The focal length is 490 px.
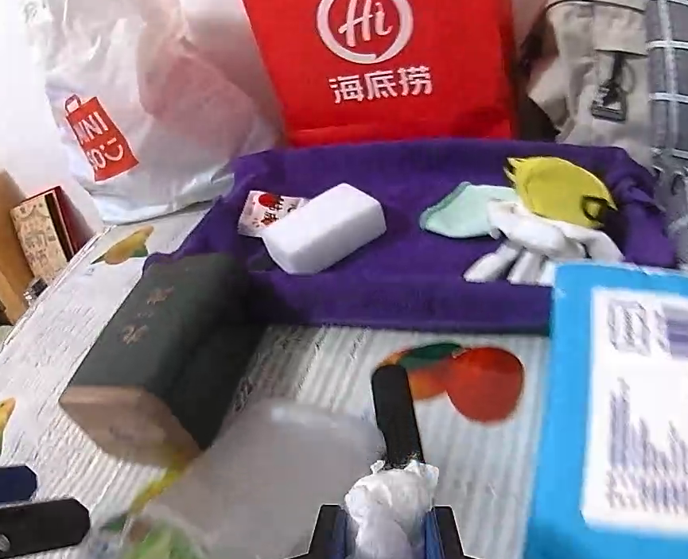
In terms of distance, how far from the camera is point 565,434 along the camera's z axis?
6.03 inches

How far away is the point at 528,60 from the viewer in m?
0.429

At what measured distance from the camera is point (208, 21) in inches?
21.86

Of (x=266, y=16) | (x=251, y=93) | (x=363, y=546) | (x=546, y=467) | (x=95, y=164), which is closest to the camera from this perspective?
(x=363, y=546)

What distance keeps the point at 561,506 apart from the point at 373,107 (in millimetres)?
400

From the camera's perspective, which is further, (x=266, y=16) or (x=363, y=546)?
(x=266, y=16)

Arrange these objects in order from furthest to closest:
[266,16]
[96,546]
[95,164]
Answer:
[95,164], [266,16], [96,546]

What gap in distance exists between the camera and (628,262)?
0.258m

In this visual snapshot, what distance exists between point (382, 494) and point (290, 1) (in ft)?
1.426

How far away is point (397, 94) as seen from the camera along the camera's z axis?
434 mm

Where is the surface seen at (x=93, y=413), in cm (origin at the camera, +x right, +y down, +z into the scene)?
(-13.9, 6.6, 23.7)

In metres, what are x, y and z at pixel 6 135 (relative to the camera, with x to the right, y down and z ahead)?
(-0.660, -0.328, 0.779)

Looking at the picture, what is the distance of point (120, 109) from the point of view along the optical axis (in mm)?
426

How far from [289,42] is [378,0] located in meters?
0.097

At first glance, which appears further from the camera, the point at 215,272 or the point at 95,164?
the point at 95,164

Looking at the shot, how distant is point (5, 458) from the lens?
0.999 feet

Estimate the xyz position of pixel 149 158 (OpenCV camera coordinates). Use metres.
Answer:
(-0.197, -0.132, 0.468)

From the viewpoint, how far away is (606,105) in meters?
0.361

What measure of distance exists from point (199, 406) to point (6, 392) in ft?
0.892

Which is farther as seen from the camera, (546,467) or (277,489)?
(277,489)

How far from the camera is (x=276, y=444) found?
0.822 ft

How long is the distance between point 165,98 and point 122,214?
18.3cm

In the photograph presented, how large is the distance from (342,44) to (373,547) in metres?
0.423
